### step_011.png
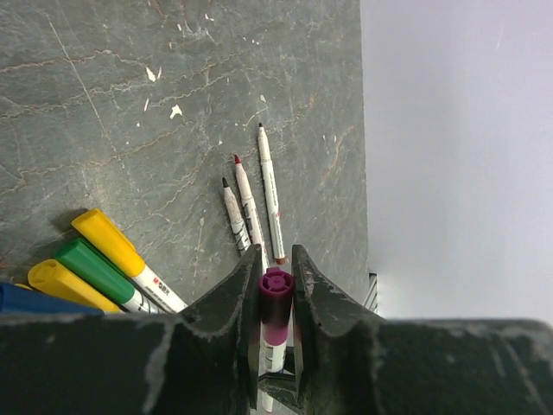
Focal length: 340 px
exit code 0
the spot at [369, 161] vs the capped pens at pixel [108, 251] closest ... the capped pens at pixel [108, 251]
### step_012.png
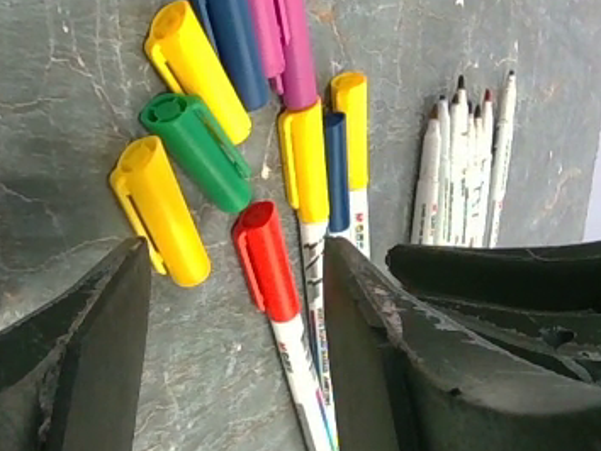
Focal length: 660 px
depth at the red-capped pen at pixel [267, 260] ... 200 mm
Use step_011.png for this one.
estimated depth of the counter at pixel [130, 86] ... 175 mm
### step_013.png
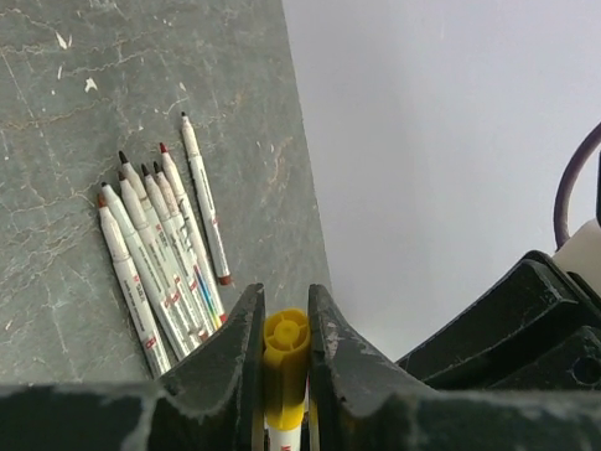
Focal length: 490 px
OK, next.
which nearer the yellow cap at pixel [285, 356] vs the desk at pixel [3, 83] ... the yellow cap
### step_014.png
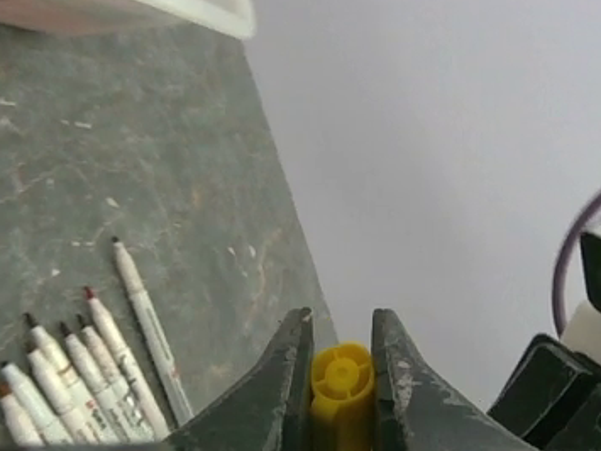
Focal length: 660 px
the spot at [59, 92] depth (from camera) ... 372 mm
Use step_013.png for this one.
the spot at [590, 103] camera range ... 670 mm
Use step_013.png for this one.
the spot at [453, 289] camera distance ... 762 mm
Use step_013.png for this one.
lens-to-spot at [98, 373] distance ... 230 mm
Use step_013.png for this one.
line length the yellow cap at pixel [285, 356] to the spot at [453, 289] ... 701 mm
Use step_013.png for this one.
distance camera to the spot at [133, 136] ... 288 mm
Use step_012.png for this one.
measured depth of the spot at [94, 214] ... 151 mm
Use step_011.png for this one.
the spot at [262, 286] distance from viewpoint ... 109 mm
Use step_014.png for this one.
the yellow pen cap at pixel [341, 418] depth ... 112 mm
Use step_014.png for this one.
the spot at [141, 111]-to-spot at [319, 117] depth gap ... 324 mm
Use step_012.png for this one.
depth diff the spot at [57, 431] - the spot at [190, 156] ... -88 mm
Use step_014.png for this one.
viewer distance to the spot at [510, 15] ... 721 mm
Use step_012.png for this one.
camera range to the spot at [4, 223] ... 131 mm
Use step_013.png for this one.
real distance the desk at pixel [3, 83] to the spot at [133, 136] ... 92 mm
